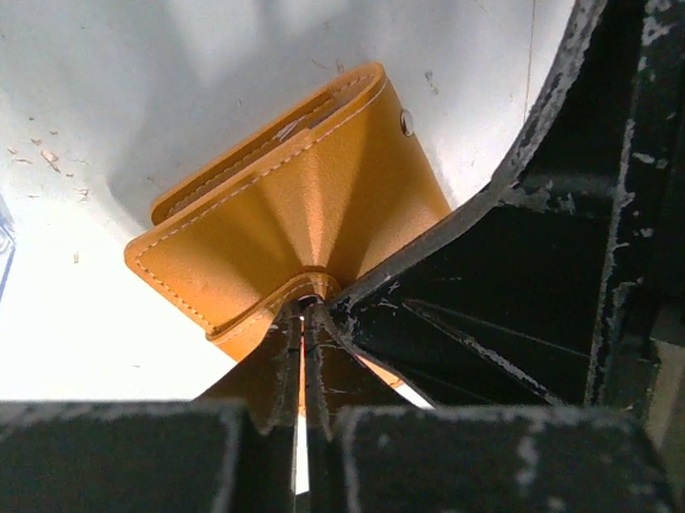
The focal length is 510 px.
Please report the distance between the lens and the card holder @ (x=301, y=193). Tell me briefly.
Approximately 13.2 centimeters.

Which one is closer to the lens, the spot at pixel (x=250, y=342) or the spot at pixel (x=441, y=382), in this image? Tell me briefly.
The spot at pixel (x=441, y=382) is nearer the lens.

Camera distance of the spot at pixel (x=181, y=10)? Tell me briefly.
Depth: 11.0 centimeters.

